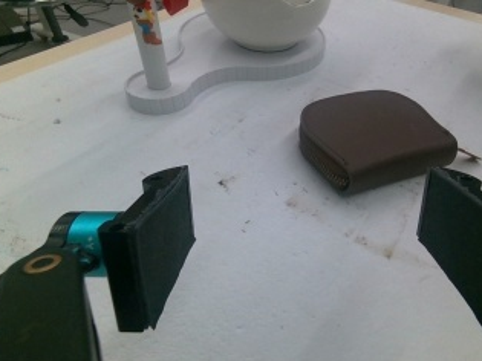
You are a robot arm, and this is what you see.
How wide must the gripper open to fit around the pouch?

about 10.9 centimeters

